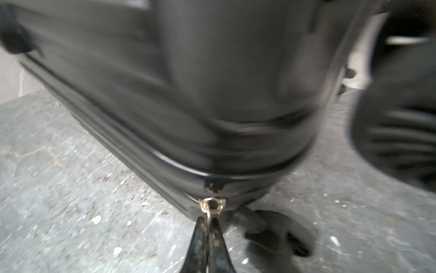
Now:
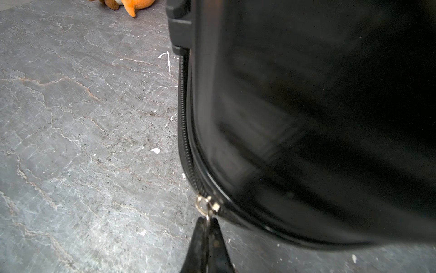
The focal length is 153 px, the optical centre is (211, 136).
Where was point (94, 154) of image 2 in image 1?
[34, 227]
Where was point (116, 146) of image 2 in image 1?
[59, 216]
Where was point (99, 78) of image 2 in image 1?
[70, 146]
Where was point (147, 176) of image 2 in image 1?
[77, 253]
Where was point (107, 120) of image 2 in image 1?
[60, 188]
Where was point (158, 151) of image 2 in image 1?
[98, 221]
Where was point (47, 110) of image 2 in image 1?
[13, 181]
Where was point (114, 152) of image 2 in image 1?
[54, 223]
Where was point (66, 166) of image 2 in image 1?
[3, 242]
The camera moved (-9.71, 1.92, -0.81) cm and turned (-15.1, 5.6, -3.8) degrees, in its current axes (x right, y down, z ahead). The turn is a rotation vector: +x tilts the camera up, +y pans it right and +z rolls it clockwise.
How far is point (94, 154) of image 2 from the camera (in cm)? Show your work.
Same point in image 1: (34, 227)
Lens distortion: small, but non-square pixels can throw off triangulation
Depth by eye ≈ 20.0 cm
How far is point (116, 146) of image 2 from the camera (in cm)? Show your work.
Same point in image 1: (59, 216)
Lens distortion: small, but non-square pixels can throw off triangulation
Depth by eye ≈ 20.6 cm
